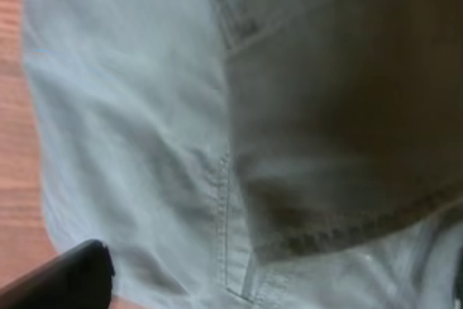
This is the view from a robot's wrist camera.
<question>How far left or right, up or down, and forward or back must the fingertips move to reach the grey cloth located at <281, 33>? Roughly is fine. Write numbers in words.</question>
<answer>Zero centimetres to the left, three centimetres up, ten centimetres forward</answer>
